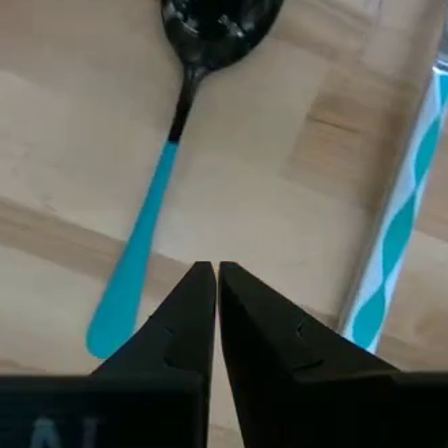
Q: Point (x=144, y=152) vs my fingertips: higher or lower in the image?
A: higher
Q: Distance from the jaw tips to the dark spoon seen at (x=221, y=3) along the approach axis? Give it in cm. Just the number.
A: 3.7
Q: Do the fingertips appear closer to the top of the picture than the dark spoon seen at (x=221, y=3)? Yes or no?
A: no
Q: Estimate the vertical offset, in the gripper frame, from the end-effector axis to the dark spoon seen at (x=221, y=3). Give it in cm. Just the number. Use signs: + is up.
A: 6.6
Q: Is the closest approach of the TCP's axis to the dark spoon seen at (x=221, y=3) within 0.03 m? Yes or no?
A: no
